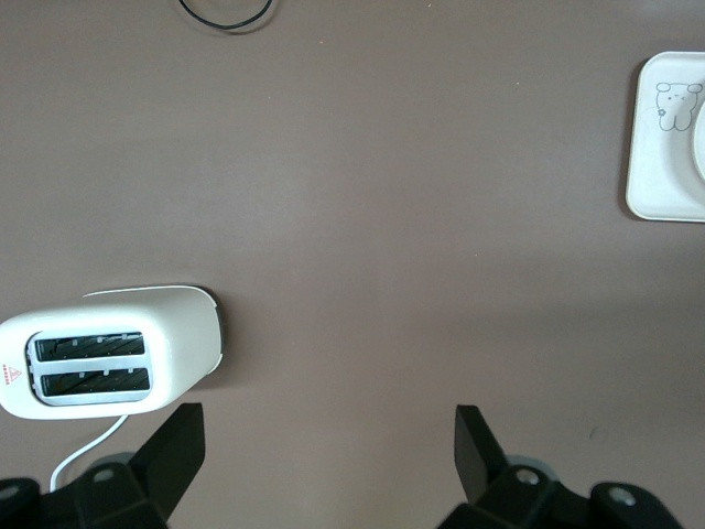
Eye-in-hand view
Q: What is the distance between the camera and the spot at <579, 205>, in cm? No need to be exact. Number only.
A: 59
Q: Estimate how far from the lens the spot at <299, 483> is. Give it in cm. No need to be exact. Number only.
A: 65
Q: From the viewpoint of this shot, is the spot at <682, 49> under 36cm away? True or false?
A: False
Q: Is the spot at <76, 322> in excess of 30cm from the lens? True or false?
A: True
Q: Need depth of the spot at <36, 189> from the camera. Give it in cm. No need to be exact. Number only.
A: 62
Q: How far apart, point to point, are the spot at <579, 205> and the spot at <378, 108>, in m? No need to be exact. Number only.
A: 0.31
